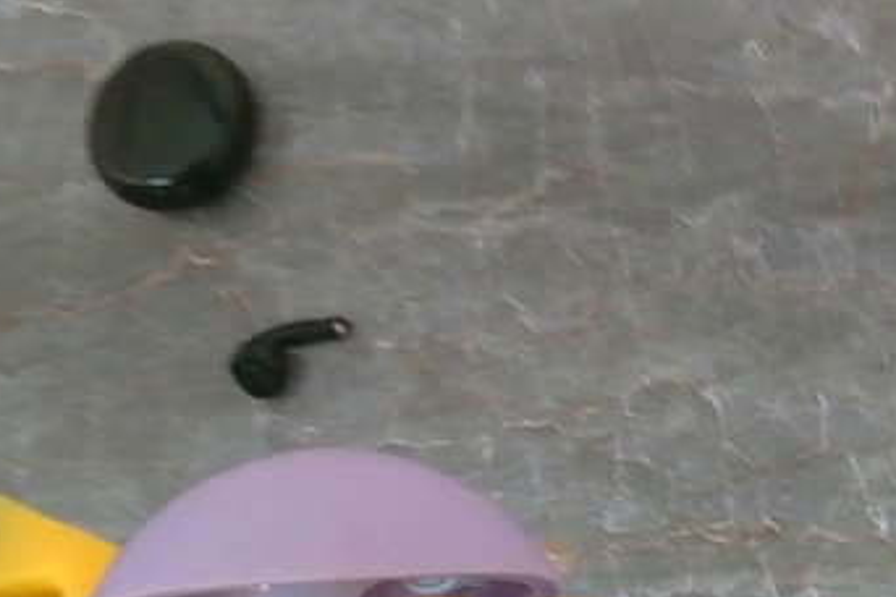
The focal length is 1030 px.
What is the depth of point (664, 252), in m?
0.261
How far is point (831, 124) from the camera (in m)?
0.259
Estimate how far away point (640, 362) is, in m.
0.256
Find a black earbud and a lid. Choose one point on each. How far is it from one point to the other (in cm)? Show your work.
Black earbud: pixel (260, 367), depth: about 26.9 cm
Lid: pixel (174, 119), depth: about 27.9 cm
Difference in the image plane: about 7.2 cm
Depth difference = 27.9 - 26.9 = 1.0 cm
Distance = sqrt(difference in the image plane^2 + depth difference^2) = sqrt(7.2^2 + 1.0^2) = 7.3 cm
